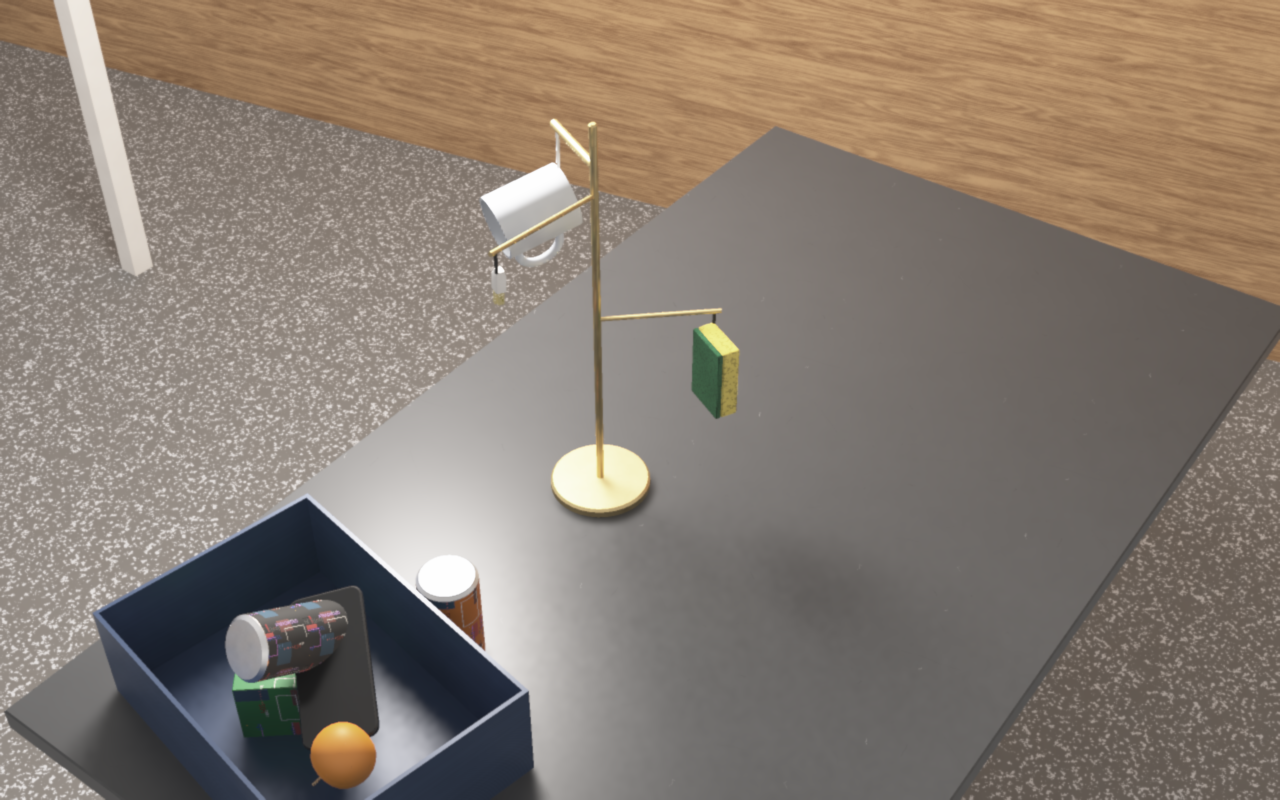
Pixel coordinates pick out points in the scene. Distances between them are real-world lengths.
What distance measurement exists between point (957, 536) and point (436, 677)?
63.1cm

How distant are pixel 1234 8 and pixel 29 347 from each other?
263.9 cm

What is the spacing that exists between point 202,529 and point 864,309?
151.1 centimetres

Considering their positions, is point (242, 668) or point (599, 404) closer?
point (242, 668)

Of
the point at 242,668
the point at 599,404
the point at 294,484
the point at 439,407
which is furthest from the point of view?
the point at 294,484

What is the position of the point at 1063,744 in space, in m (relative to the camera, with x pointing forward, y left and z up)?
(2.691, -0.720, -0.586)

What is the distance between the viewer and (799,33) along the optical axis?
351.8 cm

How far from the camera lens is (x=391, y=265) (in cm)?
377.7

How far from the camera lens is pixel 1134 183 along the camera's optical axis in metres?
3.388

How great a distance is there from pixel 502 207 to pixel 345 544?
0.402 m

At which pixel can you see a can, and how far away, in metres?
(284, 639), 1.516 metres

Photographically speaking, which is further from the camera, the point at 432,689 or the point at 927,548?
the point at 927,548

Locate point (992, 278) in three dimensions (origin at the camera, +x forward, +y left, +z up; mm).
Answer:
(2264, -504, 174)

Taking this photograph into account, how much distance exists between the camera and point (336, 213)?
12.959 feet

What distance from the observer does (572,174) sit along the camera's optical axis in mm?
4035

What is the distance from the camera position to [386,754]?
1.617 metres

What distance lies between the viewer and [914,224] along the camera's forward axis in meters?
2.371

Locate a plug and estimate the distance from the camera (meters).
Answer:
[499,286], 1.557 meters

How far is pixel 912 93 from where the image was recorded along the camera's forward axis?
11.440ft
